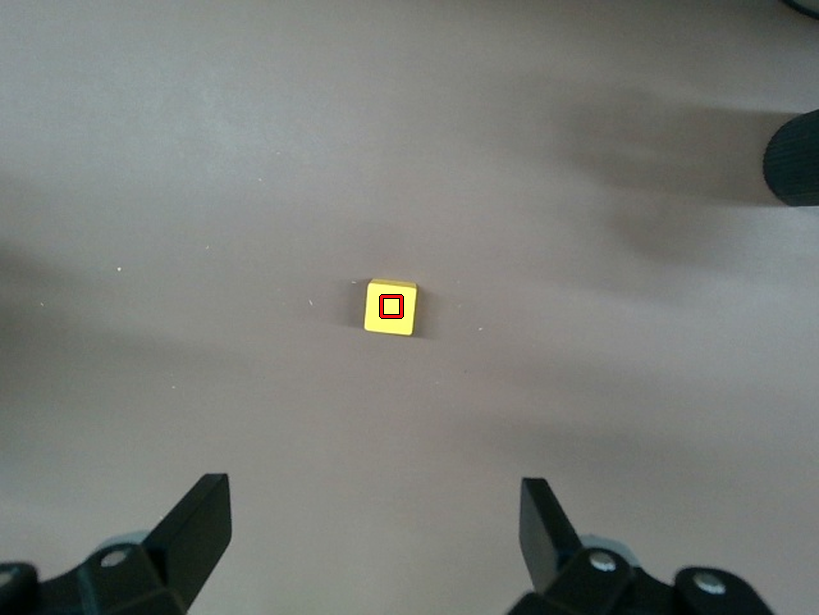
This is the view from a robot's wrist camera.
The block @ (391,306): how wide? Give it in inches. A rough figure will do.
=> Approximately 2 inches.
